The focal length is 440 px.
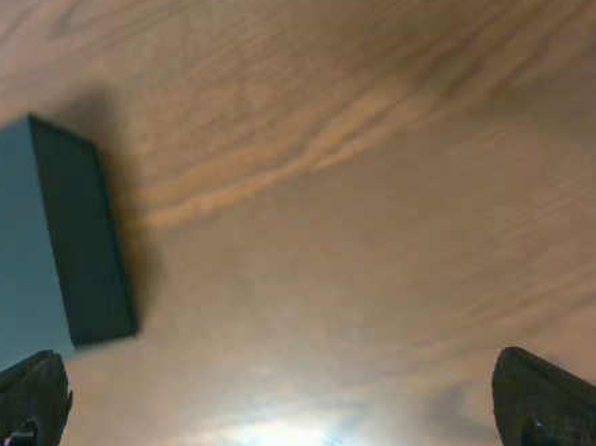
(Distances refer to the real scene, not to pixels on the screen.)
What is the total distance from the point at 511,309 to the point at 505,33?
0.201 meters

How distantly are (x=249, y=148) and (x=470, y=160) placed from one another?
0.172 meters

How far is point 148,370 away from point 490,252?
0.929 ft

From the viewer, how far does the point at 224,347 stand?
1.146 feet

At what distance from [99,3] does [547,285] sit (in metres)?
0.465

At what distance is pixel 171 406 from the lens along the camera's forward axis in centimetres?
35.3

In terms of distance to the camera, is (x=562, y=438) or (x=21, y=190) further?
(x=21, y=190)

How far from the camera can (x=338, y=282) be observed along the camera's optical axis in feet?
1.102

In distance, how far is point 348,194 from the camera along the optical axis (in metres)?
0.343

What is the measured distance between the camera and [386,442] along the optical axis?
1.029 feet

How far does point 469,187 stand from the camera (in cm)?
32.4

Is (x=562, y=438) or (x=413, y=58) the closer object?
(x=562, y=438)

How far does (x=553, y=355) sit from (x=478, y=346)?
0.149ft

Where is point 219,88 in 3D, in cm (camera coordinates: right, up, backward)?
(-6.9, 11.7, -38.1)

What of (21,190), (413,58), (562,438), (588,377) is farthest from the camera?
(413,58)

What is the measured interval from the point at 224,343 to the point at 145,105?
226mm

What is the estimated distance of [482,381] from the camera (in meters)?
0.305

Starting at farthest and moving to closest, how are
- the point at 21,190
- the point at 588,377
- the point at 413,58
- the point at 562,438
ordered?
the point at 413,58, the point at 21,190, the point at 588,377, the point at 562,438

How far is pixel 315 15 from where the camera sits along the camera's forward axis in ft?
1.212

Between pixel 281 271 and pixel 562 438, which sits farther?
pixel 281 271

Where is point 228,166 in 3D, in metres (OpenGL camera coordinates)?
(-0.059, 0.048, -0.369)

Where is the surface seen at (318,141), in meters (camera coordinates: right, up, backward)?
(0.016, 0.065, -0.354)

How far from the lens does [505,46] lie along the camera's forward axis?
1.086 ft
